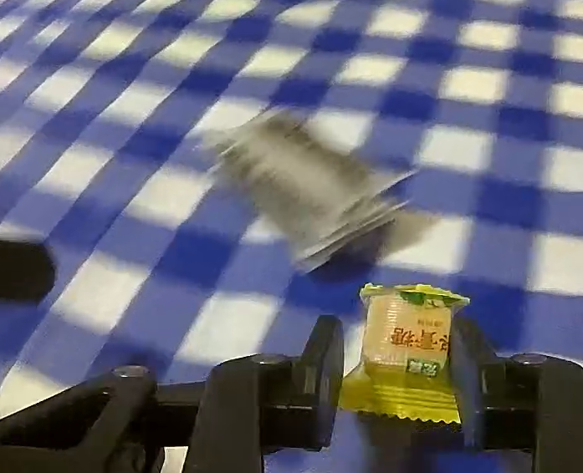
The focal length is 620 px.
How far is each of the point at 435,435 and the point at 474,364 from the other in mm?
82

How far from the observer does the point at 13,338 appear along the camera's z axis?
21.8 cm

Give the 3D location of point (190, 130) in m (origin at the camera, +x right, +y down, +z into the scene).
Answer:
(-0.050, -0.050, 0.299)

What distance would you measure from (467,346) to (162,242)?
16.0 centimetres

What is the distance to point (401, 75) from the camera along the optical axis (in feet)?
1.020

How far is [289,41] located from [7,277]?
9.44 inches

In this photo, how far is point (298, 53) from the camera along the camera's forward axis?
13.41 inches

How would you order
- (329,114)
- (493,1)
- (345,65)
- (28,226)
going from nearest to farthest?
(28,226)
(329,114)
(345,65)
(493,1)

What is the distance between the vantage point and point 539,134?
0.871 ft

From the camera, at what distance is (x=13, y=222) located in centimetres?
26.3

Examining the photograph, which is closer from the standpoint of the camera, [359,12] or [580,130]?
[580,130]

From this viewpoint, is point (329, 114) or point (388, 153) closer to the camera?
point (388, 153)

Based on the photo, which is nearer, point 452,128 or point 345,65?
point 452,128

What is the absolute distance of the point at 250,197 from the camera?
244 millimetres

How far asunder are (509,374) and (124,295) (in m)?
0.166

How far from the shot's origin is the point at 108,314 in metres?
0.224

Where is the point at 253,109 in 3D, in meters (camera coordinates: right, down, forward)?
(-0.019, -0.062, 0.306)

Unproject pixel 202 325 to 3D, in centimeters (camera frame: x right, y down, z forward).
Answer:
(-3.1, 3.1, 21.6)

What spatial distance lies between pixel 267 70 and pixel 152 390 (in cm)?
26.4

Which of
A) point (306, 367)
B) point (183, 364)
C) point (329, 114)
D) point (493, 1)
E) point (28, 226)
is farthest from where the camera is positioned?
point (493, 1)

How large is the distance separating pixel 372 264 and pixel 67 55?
254 mm

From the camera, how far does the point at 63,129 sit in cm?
30.9

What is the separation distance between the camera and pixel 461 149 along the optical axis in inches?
10.45
